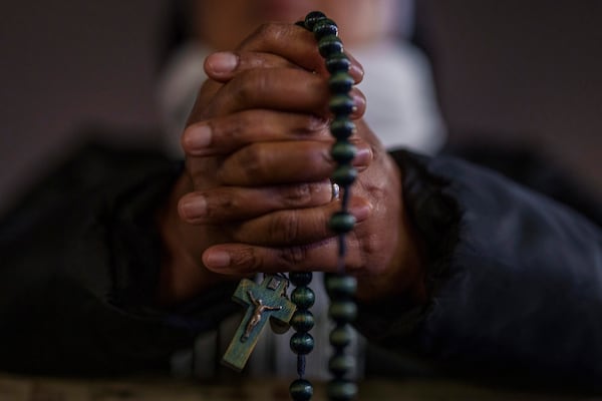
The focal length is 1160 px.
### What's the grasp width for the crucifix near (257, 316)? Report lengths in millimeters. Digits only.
30

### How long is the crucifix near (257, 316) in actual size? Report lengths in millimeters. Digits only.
51

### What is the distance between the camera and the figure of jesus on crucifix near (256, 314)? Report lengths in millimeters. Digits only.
582

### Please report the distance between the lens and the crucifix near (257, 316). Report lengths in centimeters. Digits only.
58

